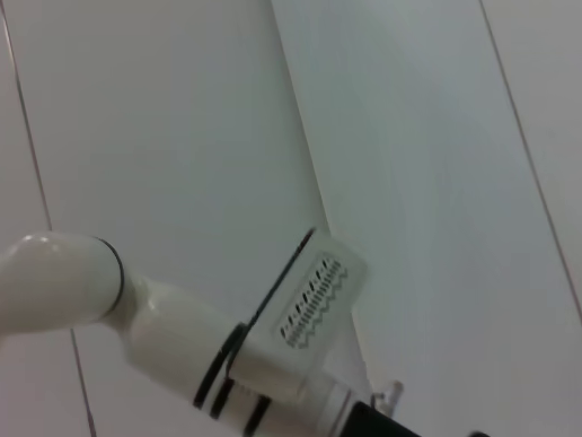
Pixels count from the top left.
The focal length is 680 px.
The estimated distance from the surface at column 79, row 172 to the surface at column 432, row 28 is 20.2 inches.
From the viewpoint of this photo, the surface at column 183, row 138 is 40.4 inches away.
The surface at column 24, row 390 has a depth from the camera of 34.9 inches.
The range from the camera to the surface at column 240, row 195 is 41.3 inches.
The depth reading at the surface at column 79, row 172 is 37.7 inches.
